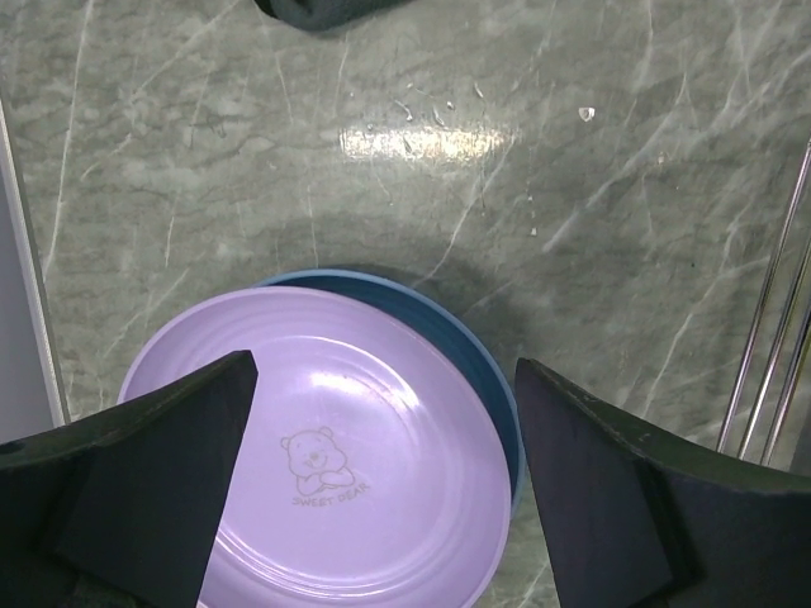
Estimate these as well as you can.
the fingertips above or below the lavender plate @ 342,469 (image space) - above
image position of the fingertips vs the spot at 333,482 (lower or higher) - higher
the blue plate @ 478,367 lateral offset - 0.042 m to the right
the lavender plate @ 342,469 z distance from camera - 0.258 m
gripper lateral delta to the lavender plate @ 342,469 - 0.026 m to the left
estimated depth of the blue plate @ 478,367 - 0.242 m
